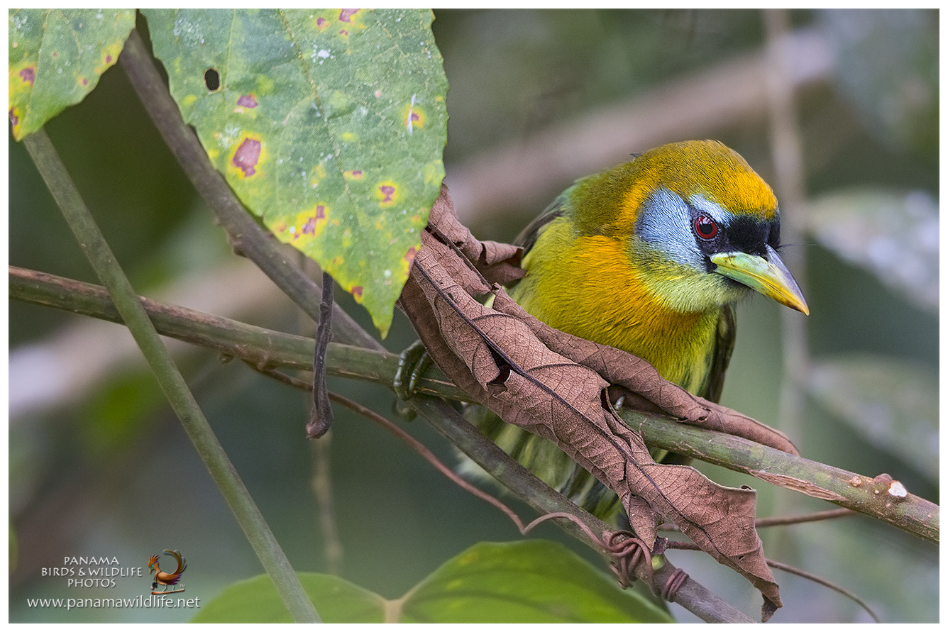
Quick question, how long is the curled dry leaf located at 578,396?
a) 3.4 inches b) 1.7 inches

a

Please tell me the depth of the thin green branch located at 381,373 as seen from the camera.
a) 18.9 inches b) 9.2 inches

b

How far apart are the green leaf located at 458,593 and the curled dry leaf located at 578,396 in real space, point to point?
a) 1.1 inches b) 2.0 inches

b

